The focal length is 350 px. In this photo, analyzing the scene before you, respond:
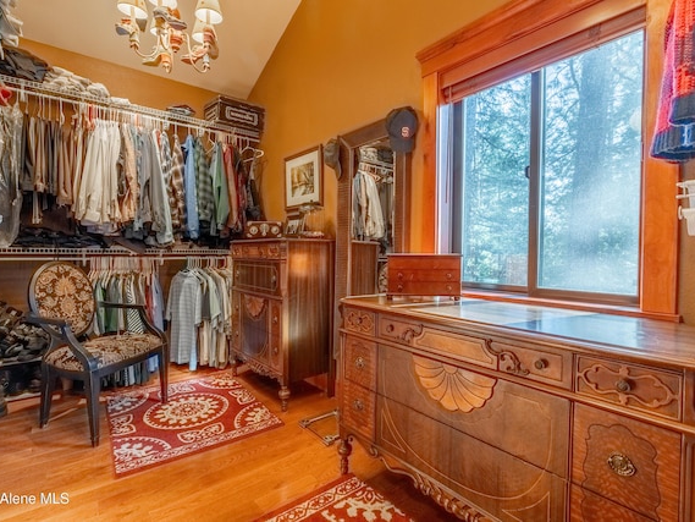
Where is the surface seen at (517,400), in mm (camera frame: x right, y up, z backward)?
(496, -409, -1052)

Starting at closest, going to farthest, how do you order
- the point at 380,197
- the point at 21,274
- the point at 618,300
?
1. the point at 618,300
2. the point at 380,197
3. the point at 21,274

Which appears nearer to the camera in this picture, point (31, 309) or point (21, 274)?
point (31, 309)

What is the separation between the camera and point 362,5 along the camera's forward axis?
231 centimetres

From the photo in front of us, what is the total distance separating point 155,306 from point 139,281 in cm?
24

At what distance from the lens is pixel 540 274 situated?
166 cm

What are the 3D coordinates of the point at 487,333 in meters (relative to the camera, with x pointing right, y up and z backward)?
(0.44, -0.22, -1.11)

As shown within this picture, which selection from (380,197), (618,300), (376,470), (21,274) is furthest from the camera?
(21,274)

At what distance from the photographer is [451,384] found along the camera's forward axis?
1228mm

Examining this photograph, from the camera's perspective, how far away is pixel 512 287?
1.76 meters

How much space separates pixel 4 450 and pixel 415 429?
2.18 m

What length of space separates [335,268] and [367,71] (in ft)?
4.34

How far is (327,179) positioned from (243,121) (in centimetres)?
129

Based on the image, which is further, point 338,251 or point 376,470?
point 338,251

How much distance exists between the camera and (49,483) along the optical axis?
158 cm

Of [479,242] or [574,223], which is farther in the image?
[479,242]

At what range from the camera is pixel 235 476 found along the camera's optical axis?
168 cm

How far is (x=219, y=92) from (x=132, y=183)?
1530mm

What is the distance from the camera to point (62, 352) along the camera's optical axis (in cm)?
208

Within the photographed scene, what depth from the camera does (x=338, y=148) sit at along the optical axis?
95.2 inches

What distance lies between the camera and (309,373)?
252 centimetres

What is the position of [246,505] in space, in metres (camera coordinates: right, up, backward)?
(-0.44, -1.04, -1.49)

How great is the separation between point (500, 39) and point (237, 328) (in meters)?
2.55
